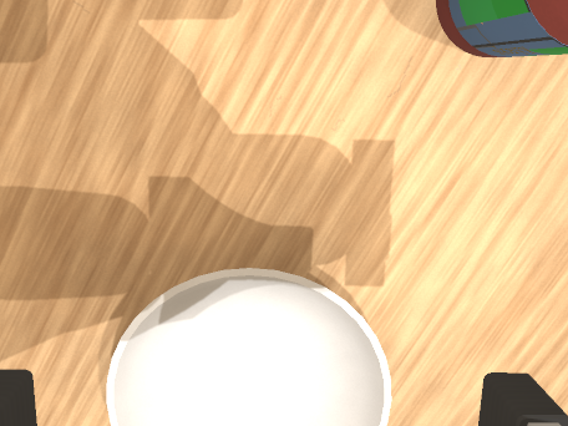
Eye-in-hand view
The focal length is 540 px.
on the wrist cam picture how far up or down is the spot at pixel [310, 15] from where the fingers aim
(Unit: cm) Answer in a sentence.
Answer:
From the hand camera's perspective, the spot at pixel [310, 15] is offset from the gripper centerline by 9 cm up.
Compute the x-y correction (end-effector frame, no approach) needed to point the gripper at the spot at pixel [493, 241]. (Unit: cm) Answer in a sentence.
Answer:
Aligning the claw with the spot at pixel [493, 241] in the tool frame takes 10 cm right and 0 cm up.
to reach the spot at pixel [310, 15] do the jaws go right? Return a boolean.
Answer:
true
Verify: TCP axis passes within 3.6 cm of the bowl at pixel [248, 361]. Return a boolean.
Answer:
false
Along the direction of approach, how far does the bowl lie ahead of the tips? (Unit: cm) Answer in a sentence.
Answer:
The along-axis distance from the fingertips to the bowl works out to 12 cm.
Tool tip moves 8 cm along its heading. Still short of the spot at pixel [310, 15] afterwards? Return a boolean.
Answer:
true
